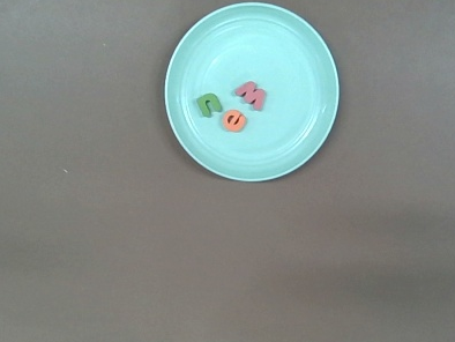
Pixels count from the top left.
Q1. Does the blue plate have a width larger than 48 cm?
1: Yes
2: No
A1. 2

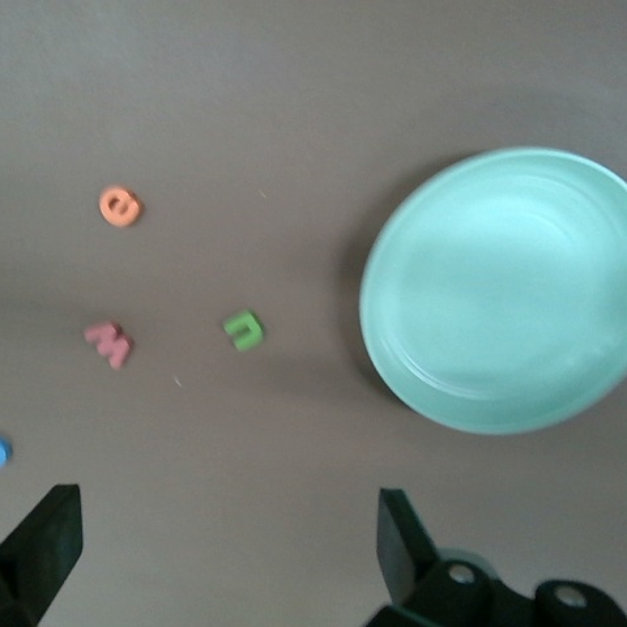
Q2. Does the green plate have a width larger than 27 cm?
1: Yes
2: No
A2. 2

